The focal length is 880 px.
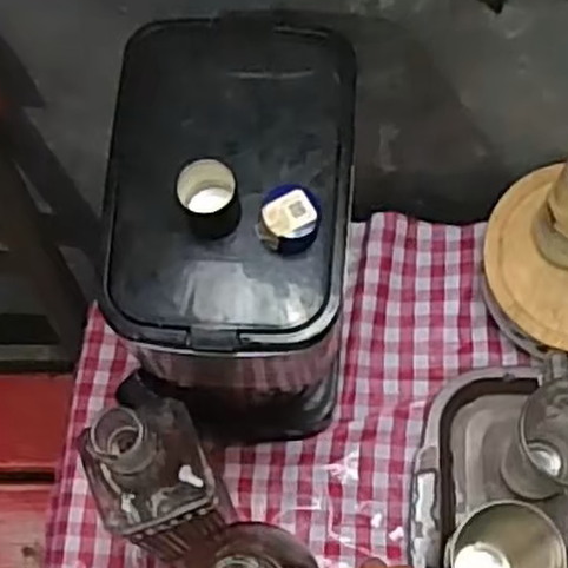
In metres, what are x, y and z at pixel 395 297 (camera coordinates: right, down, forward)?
(0.092, 0.013, 0.734)

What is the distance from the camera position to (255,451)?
0.683 m

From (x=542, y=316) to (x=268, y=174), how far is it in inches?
11.09

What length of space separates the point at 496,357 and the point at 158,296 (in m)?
0.337

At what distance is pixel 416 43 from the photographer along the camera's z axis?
2.039ft

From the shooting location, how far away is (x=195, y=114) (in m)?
0.519

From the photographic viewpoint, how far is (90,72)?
2.218 feet

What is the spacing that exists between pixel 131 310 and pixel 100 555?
27.8cm

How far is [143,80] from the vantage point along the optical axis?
20.76 inches

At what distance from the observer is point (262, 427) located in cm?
68.5

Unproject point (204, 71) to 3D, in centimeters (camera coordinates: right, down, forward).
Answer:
(-4.5, -11.7, 52.2)

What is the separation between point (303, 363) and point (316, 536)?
13.5cm

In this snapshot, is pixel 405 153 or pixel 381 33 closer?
pixel 381 33

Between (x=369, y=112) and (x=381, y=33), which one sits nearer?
(x=381, y=33)

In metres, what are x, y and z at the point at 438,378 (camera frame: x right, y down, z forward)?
(0.125, 0.077, 0.704)

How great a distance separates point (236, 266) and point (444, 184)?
33.6 centimetres

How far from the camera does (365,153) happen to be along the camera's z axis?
0.742 meters

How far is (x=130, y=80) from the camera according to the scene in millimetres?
529

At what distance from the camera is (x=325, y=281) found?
47.9 centimetres

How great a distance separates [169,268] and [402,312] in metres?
0.294
